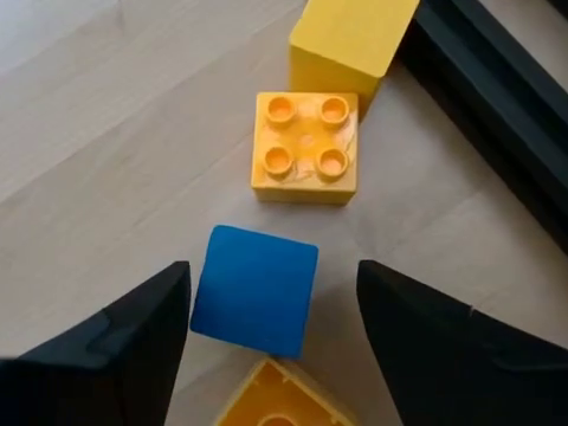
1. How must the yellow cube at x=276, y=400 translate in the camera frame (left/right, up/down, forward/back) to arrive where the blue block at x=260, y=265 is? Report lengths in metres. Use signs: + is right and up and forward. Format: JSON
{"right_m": -0.004, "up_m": 0.038, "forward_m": -0.002}
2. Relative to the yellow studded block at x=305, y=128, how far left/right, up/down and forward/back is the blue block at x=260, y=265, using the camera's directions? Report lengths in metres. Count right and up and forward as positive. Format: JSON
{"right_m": -0.015, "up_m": -0.041, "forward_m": -0.016}
